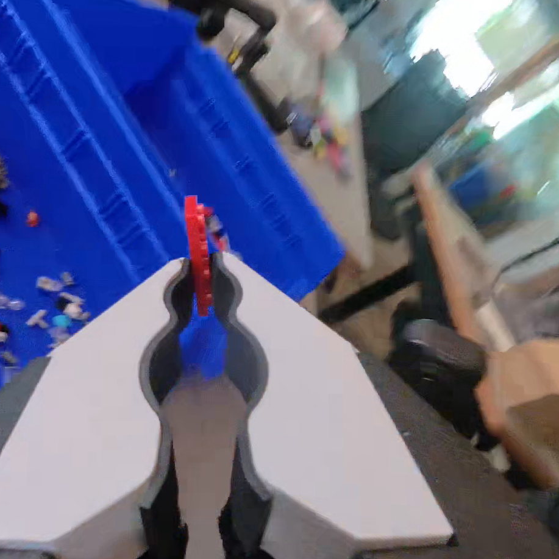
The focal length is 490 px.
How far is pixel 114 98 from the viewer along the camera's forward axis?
311 millimetres

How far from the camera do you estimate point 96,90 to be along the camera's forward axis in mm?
298

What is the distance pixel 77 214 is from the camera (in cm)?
32.0

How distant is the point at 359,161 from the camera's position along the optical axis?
4.035 feet

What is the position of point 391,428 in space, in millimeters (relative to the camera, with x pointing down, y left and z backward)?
(25, -17, -82)

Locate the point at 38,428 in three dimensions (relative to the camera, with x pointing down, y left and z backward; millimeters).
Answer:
(24, 40, -74)

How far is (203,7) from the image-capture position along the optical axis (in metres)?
0.716

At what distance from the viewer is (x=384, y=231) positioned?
96.56 inches

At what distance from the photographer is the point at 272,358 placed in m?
0.095

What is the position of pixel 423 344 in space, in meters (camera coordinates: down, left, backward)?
(0.034, -0.070, -0.260)

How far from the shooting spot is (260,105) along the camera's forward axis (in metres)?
0.825

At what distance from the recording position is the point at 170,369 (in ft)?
0.337
